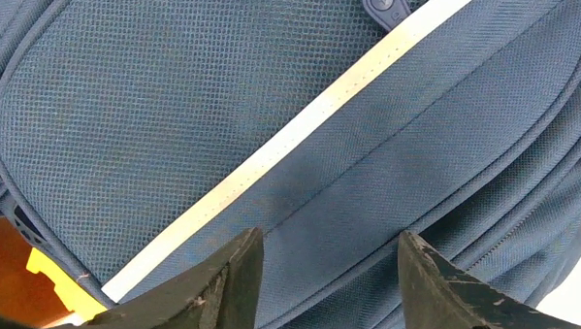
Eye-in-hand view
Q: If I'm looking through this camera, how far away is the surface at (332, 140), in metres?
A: Close to 0.162 metres.
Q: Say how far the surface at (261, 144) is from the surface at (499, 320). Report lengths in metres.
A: 0.120 metres
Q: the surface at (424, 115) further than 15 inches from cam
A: no
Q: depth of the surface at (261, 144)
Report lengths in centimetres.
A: It's about 17.4 centimetres away.
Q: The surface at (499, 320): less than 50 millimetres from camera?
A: no
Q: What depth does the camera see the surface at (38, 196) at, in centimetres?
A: 19.2 centimetres or so.
